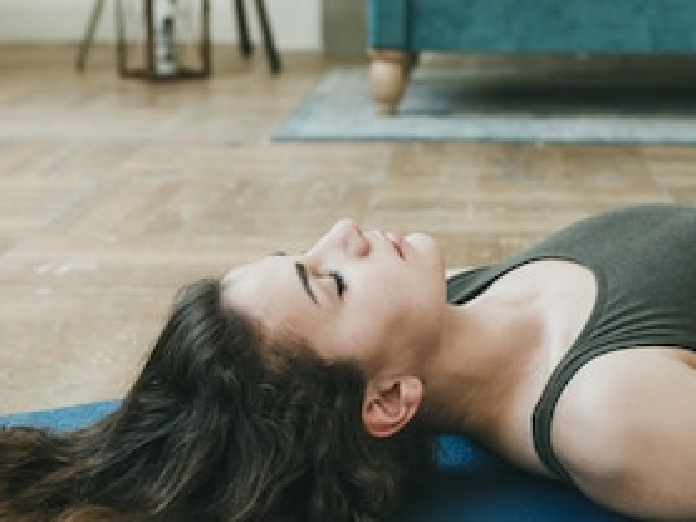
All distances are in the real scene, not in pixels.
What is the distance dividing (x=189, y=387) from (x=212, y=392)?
0.03 metres

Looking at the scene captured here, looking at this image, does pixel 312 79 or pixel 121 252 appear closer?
pixel 121 252

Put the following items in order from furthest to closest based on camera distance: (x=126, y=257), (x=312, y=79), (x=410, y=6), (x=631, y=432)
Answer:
(x=312, y=79) > (x=410, y=6) > (x=126, y=257) > (x=631, y=432)

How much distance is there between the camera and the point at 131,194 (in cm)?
266

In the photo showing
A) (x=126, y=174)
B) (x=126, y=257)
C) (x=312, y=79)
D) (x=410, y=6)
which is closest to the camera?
(x=126, y=257)

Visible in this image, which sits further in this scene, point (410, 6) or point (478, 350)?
point (410, 6)

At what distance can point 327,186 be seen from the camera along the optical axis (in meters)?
2.70

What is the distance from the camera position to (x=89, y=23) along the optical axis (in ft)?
15.7

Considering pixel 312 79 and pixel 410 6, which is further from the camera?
pixel 312 79

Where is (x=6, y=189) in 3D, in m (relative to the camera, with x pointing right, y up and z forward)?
(-0.62, 0.13, 2.72)

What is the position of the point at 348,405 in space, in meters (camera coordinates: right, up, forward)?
(0.00, -0.12, 1.20)

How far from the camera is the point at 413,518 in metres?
1.30

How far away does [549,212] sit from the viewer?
247 cm

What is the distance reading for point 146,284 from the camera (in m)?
2.07

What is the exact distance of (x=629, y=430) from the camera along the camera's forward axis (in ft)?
3.87

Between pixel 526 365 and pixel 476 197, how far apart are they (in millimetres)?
1273

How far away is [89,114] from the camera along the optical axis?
3.57m

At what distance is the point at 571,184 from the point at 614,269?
1.39 m

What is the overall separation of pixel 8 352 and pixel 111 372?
16cm

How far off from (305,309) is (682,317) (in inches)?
12.7

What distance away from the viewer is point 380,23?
3357 mm

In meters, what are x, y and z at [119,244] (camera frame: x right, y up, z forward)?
(-0.35, 0.02, 2.29)

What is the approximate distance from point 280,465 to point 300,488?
0.13 feet
